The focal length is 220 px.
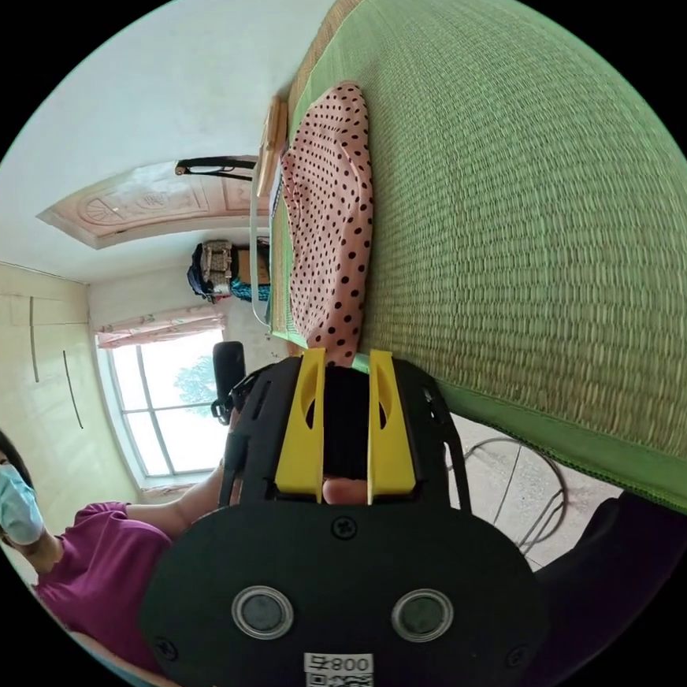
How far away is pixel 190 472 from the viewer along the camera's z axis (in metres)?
3.271

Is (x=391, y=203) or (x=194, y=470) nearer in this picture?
(x=391, y=203)

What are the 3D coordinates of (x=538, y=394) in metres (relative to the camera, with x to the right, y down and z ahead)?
(0.094, 0.023, 0.080)

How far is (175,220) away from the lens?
1.651 m

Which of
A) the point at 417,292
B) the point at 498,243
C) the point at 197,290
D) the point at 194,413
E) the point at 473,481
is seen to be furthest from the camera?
the point at 194,413

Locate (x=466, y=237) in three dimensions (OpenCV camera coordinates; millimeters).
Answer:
(76, -67, 116)

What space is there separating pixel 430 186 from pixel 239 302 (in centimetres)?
334.1

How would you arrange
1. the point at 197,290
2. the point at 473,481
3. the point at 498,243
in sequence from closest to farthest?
the point at 498,243, the point at 473,481, the point at 197,290

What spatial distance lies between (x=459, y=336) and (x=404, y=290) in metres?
0.069

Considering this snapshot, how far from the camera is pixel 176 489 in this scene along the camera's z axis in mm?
2913

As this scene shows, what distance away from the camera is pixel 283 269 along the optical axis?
2.446ft

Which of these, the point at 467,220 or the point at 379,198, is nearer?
the point at 467,220

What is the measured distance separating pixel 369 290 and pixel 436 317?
0.327 feet

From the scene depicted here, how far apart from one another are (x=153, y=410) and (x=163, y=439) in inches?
23.24

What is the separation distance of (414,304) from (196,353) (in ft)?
12.174

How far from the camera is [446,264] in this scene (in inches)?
5.27

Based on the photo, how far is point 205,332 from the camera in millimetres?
2874

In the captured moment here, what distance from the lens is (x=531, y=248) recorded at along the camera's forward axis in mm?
80

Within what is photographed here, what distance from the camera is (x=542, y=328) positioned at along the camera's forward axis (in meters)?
0.079

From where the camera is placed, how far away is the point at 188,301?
272.5 centimetres

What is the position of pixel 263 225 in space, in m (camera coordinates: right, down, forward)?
(-0.832, -1.237, 2.057)

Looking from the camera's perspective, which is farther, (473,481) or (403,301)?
(473,481)

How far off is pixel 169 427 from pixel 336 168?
4.479 m
